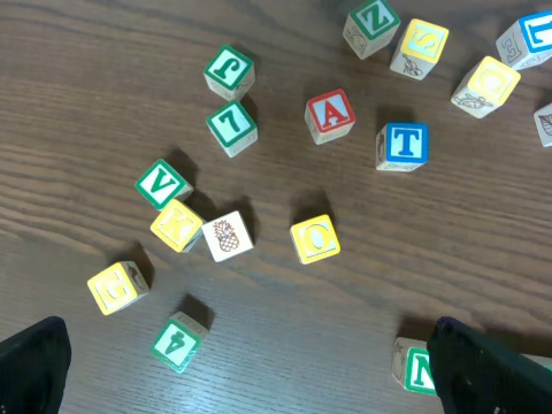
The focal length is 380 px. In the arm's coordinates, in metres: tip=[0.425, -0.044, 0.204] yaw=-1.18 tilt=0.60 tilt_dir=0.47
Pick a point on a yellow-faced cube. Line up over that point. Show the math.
Yellow-faced cube: pixel (313, 234)
Spot straight below the gripper: (257, 286)
Gap right in the image ~ 0.041 m
Gap up in the image ~ 0.040 m
Image right, in the arm's axes = (cos(yaw), sin(yaw)) = (cos(-1.18), sin(-1.18)) = (0.381, -0.925)
Image up, in the arm's axes = (-sin(yaw), cos(yaw)) = (0.925, 0.381)
Move = gap right * image right + gap up * image up = 0.041 * (0.381, -0.925) + 0.040 * (0.925, 0.381) = (0.053, -0.023) m
New position = tip + move = (0.425, -0.044) + (0.053, -0.023) = (0.478, -0.067) m
Length of the move = sqrt(0.053**2 + (-0.023)**2) = 0.058 m
Already lined up (within 0.02 m)? 0.058 >= 0.02, so no
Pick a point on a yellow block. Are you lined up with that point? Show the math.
Yellow block: pixel (493, 79)
Spot straight below the gripper: (257, 286)
Gap right in the image ~ 0.178 m
Gap up in the image ~ 0.157 m
Image right, in the arm's axes = (cos(yaw), sin(yaw)) = (cos(-1.18), sin(-1.18)) = (0.381, -0.925)
Image up, in the arm's axes = (-sin(yaw), cos(yaw)) = (0.925, 0.381)
Move = gap right * image right + gap up * image up = 0.178 * (0.381, -0.925) + 0.157 * (0.925, 0.381) = (0.213, -0.105) m
New position = tip + move = (0.425, -0.044) + (0.213, -0.105) = (0.638, -0.149) m
Length of the move = sqrt(0.213**2 + (-0.105)**2) = 0.237 m
Lined up (within 0.02 m)? 0.237 >= 0.02, so no
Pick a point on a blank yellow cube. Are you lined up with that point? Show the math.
Blank yellow cube: pixel (119, 286)
Spot straight below the gripper: (257, 286)
Gap right in the image ~ -0.103 m
Gap up in the image ~ -0.001 m
Image right, in the arm's axes = (cos(yaw), sin(yaw)) = (cos(-1.18), sin(-1.18)) = (0.381, -0.925)
Image up, in the arm's axes = (-sin(yaw), cos(yaw)) = (0.925, 0.381)
Move = gap right * image right + gap up * image up = -0.103 * (0.381, -0.925) + (-0.001) * (0.925, 0.381) = (-0.040, 0.095) m
New position = tip + move = (0.425, -0.044) + (-0.040, 0.095) = (0.385, 0.051) m
Length of the move = sqrt((-0.040)**2 + 0.095**2) = 0.103 m
Lined up (within 0.02 m)? 0.103 >= 0.02, so no
